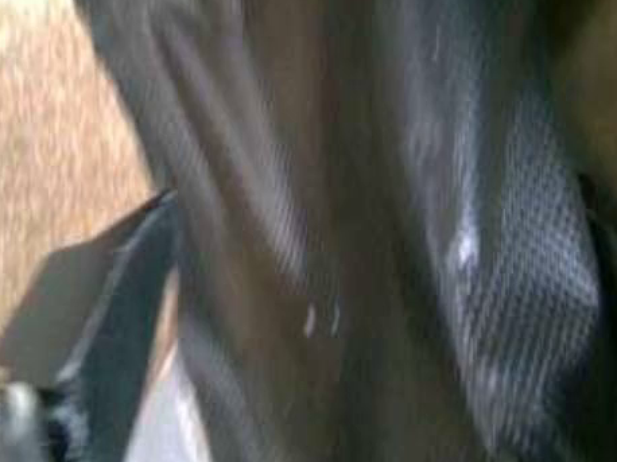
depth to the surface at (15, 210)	32.5 centimetres.
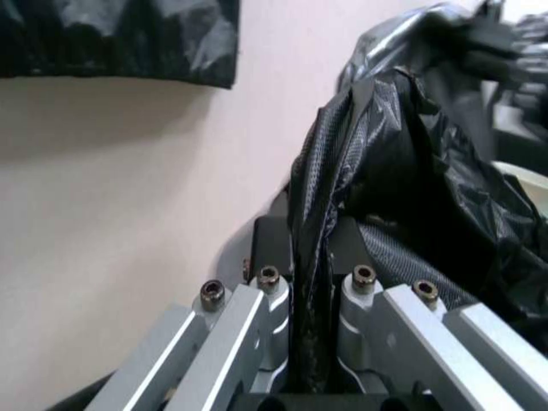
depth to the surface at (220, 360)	6.9 centimetres.
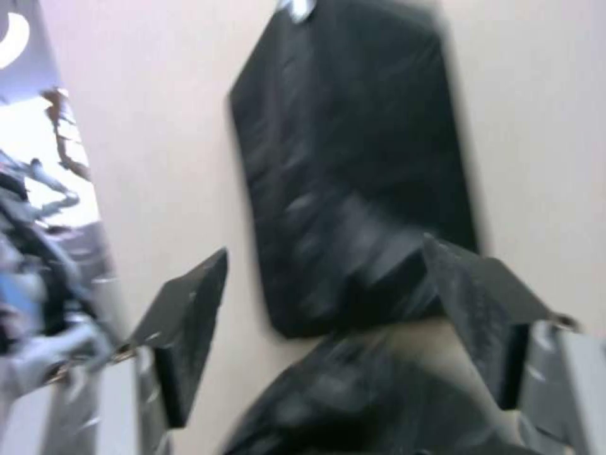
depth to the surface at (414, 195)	37.9 centimetres.
